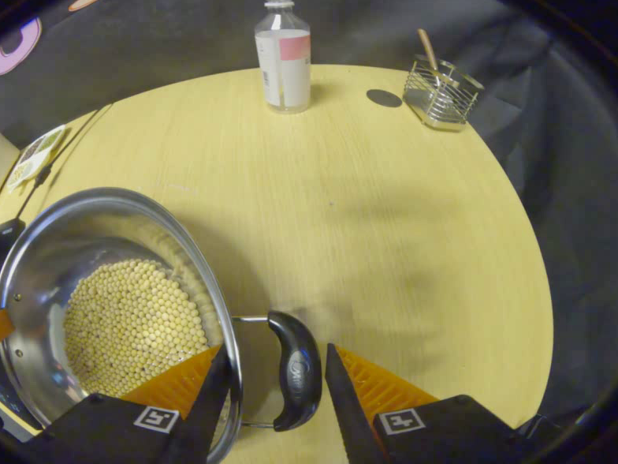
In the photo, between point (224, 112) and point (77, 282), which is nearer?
point (77, 282)

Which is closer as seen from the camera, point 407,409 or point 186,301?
point 407,409

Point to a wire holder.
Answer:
(439, 89)

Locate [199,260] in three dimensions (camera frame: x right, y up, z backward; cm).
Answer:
(-6.2, -1.8, -13.3)

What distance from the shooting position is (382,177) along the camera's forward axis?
0.837ft

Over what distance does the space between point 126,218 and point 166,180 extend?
0.104 metres

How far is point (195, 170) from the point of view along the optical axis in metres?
0.250

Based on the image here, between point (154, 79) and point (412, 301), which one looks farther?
point (154, 79)

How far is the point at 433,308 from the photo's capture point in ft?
0.639

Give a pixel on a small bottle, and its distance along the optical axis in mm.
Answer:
(284, 58), 215 mm

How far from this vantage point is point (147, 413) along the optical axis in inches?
2.01

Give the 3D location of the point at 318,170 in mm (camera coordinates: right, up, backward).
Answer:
(11, 71, -254)

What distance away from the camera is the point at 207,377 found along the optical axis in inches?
3.73

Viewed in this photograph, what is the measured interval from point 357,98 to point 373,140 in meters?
0.112

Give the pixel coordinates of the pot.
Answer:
[93, 227]

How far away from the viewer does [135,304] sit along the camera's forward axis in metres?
0.179

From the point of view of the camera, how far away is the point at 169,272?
191 millimetres

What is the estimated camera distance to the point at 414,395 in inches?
3.19

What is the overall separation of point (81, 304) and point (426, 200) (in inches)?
14.98

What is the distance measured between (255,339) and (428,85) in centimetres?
40.5
